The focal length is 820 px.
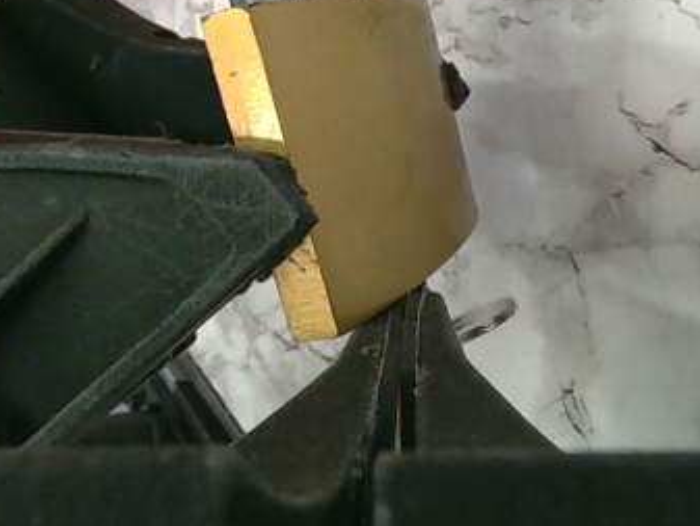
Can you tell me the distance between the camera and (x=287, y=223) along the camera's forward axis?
4.51 inches

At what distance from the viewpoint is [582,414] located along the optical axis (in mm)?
195

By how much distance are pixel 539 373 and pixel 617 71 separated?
3.13 inches

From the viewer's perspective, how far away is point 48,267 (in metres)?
0.13

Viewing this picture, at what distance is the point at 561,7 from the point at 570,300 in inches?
2.82

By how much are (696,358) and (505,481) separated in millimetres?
144

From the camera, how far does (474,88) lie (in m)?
0.23

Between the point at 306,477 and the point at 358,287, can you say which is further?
the point at 358,287

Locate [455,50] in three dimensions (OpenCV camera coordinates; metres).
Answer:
(0.031, -0.062, 0.235)

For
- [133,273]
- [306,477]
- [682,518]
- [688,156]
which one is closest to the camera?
[682,518]

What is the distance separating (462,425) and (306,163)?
0.05 m

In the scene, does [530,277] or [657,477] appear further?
[530,277]

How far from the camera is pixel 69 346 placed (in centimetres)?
13.6

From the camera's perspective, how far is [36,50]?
0.21m

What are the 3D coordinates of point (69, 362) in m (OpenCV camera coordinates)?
(-0.044, 0.016, 0.137)

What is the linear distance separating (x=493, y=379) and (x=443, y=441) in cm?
14.9

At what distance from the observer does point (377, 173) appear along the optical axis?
0.431 feet

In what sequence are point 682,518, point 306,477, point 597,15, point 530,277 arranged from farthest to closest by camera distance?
point 530,277
point 597,15
point 306,477
point 682,518

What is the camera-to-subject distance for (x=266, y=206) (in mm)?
115

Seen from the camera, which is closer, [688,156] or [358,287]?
[358,287]

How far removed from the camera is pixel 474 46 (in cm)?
22.6

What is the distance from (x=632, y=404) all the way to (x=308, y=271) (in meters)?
0.10

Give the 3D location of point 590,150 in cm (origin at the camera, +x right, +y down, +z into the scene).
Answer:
(5.7, -2.6, 18.6)
